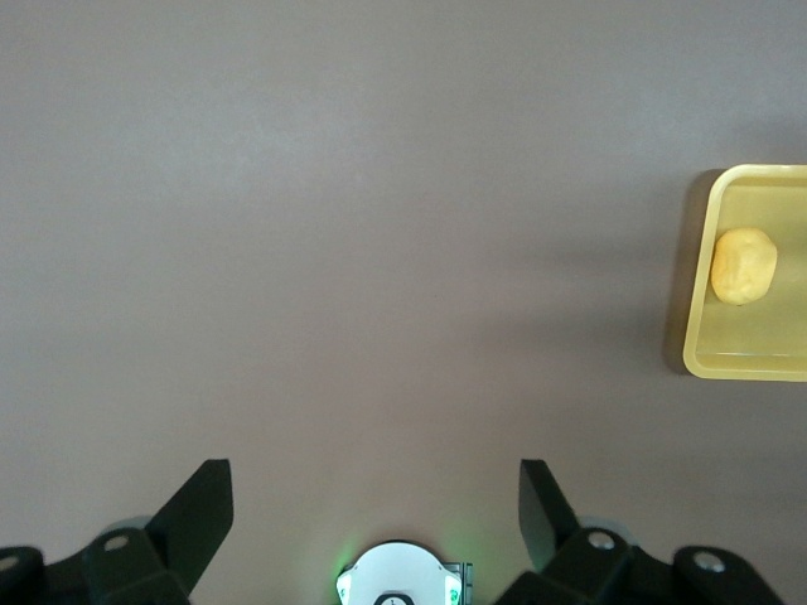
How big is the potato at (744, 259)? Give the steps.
Real span ~ 8.7 cm
Edge pixels: (744, 228), (744, 303)
Span in pixels = 303 - 228 = 75 px
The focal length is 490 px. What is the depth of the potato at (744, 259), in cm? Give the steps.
Depth = focal length * real span / span in pixels = 490 * 8.7 / 75 = 56.8 cm
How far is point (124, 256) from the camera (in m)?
0.63
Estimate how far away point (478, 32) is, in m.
0.55
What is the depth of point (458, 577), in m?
0.71
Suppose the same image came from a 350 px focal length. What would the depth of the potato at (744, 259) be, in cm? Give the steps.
Depth = focal length * real span / span in pixels = 350 * 8.7 / 75 = 40.6 cm
